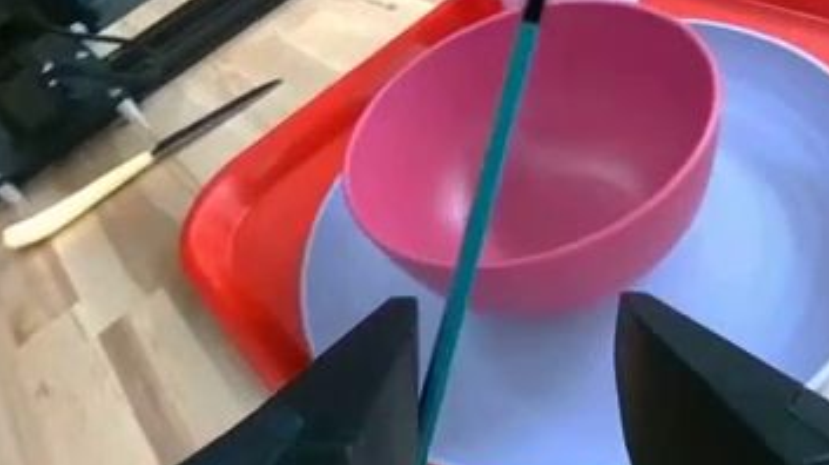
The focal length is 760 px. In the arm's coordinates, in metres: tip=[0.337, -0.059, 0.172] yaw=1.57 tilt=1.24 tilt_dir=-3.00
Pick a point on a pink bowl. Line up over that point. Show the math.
Pink bowl: pixel (534, 156)
Spot straight below the gripper: (515, 325)
Error right in the picture ≈ -0.021 m (as if seen from straight overhead; perspective puts the point's pixel right of the landing spot)
Error up in the picture ≈ 0.208 m
Picture right, in the arm's axes = (cos(yaw), sin(yaw)) = (cos(1.57), sin(1.57)) = (0.001, 1.000)
Picture up, in the arm's axes = (-sin(yaw), cos(yaw)) = (-1.000, 0.001)
Move = error right × picture right + error up × picture up = -0.021 × (0.001, 1.000) + 0.208 × (-1.000, 0.001) = (-0.208, -0.021) m
Goal = tip + move = (0.337, -0.059) + (-0.208, -0.021) = (0.129, -0.080) m
Length of the move = √((-0.208)² + (-0.021)²) = 0.209 m
Lined up already (within 0.02 m)? 0.209 ≥ 0.02, so no
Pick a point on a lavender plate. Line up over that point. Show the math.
Lavender plate: pixel (804, 240)
Spot straight below the gripper: (515, 325)
Error right in the picture ≈ 0.076 m
Error up in the picture ≈ 0.148 m
Picture right, in the arm's axes = (cos(yaw), sin(yaw)) = (cos(1.57), sin(1.57)) = (0.001, 1.000)
Picture up, in the arm's axes = (-sin(yaw), cos(yaw)) = (-1.000, 0.001)
Move = error right × picture right + error up × picture up = 0.076 × (0.001, 1.000) + 0.148 × (-1.000, 0.001) = (-0.148, 0.076) m
Goal = tip + move = (0.337, -0.059) + (-0.148, 0.076) = (0.189, 0.017) m
Length of the move = √((-0.148)² + 0.076²) = 0.166 m
Lined up already (within 0.02 m)? 0.166 ≥ 0.02, so no
